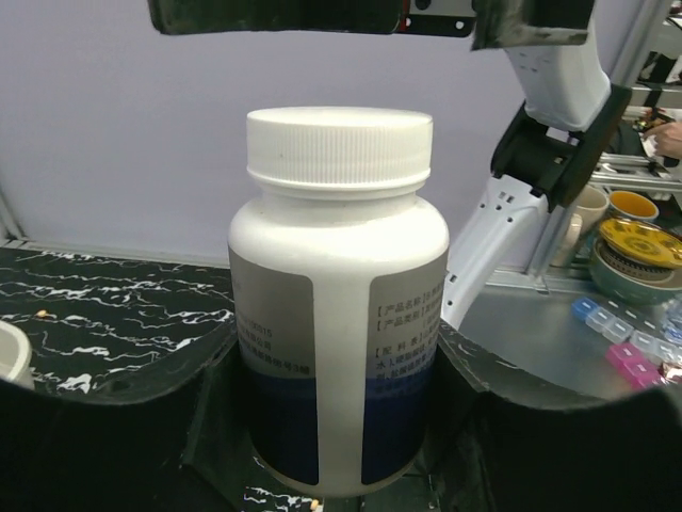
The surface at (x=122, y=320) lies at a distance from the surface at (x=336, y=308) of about twenty-six inches.
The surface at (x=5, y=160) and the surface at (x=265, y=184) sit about thirty-five inches from each other.
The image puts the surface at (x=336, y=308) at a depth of three inches.
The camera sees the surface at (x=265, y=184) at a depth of three inches.
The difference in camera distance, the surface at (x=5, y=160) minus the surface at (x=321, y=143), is twenty-six inches.
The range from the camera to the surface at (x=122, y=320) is twenty-five inches.
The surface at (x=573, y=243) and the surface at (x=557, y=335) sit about seven inches from each other.
